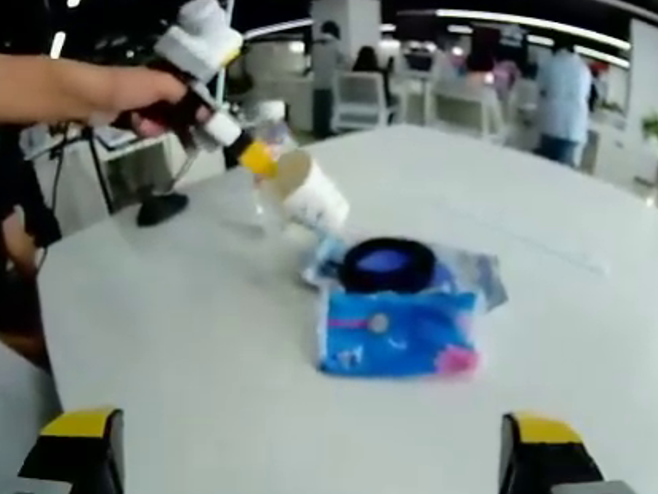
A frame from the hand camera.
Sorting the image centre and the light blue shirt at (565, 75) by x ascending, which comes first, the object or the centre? The centre
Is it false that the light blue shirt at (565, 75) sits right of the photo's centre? No
